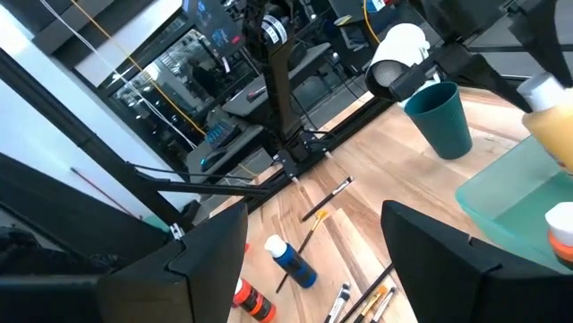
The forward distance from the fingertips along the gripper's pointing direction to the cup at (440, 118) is 0.33 meters.
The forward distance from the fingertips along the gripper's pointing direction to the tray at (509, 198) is 0.22 meters.
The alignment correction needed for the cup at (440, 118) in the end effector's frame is 0.21 meters to the right and 0.04 meters down.
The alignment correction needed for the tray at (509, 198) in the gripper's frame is 0.25 meters to the right and 0.11 meters down.
